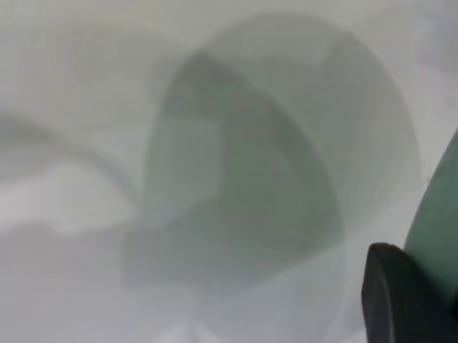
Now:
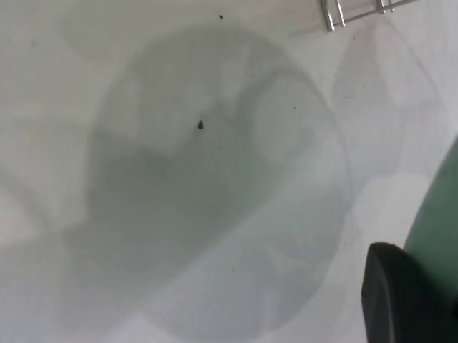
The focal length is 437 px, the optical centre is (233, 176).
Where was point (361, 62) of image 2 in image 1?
out of view
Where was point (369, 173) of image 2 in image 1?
out of view
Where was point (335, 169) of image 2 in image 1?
out of view
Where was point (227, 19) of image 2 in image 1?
out of view
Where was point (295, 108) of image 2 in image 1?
out of view
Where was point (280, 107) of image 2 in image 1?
out of view
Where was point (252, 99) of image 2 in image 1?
out of view
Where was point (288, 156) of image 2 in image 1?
out of view
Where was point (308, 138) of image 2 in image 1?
out of view
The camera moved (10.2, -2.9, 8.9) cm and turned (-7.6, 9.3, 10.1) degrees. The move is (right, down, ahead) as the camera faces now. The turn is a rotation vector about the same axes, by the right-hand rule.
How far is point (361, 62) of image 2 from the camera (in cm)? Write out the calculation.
Match in image 1: out of view, so can't triangulate
Depth ≈ 33.7 cm
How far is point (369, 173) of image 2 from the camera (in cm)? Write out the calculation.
Match in image 1: out of view, so can't triangulate
Depth ≈ 34.6 cm
